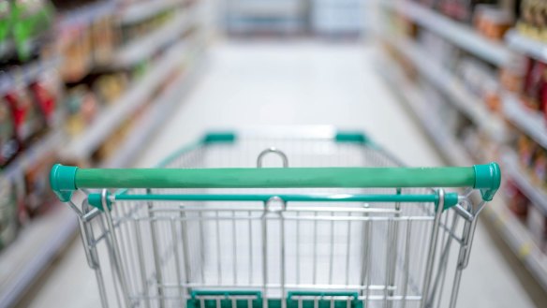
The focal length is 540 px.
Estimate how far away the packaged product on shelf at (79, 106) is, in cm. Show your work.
Endpoints: (78, 84), (79, 132)
Real size: about 28.6 cm
Size in pixels = sqrt((79 - 78)^2 + (132 - 84)^2) = 48 px
Depth = focal length * real size / size in pixels = 540 * 28.6 / 48 = 321.8 cm
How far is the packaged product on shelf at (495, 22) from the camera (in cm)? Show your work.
Endpoints: (474, 12), (512, 25)
Real size: about 23.0 cm
Size in pixels = sqrt((512 - 474)^2 + (25 - 12)^2) = 40 px
Depth = focal length * real size / size in pixels = 540 * 23.0 / 40 = 310.5 cm
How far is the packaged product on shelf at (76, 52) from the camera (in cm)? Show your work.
Endpoints: (73, 23), (76, 81)
Real size: about 36.0 cm
Size in pixels = sqrt((76 - 73)^2 + (81 - 23)^2) = 58 px
Depth = focal length * real size / size in pixels = 540 * 36.0 / 58 = 335.2 cm
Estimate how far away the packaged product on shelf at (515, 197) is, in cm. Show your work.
Endpoints: (507, 179), (524, 221)
Real size: about 23.0 cm
Size in pixels = sqrt((524 - 507)^2 + (221 - 179)^2) = 45 px
Depth = focal length * real size / size in pixels = 540 * 23.0 / 45 = 276.0 cm
